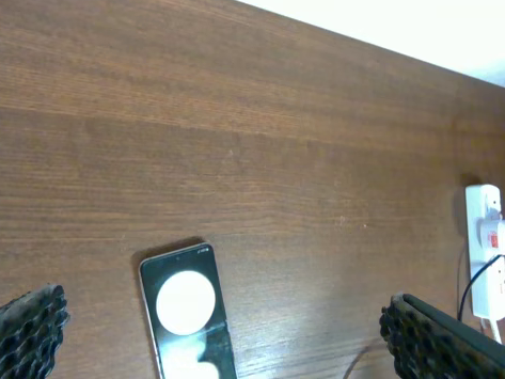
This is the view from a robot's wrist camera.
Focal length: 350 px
(1) lateral offset of the phone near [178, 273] from the gripper fingers?
Solution: 0.048 m left
(2) How far ahead along the tool axis is the phone from the TCP?
Solution: about 0.177 m
